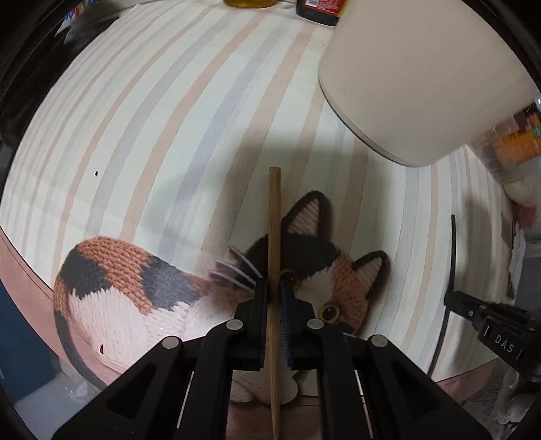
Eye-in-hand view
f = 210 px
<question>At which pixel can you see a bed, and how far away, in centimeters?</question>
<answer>I can't spot any bed.</answer>
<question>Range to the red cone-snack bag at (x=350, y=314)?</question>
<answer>The camera can't see the red cone-snack bag from here.</answer>
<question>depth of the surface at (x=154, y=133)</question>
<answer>14.1 cm</answer>
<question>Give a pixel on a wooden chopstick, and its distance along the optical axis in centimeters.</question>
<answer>(x=274, y=237), 13.1 cm</answer>
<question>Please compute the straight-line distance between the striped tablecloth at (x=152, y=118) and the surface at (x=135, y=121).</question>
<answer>2.0 cm</answer>
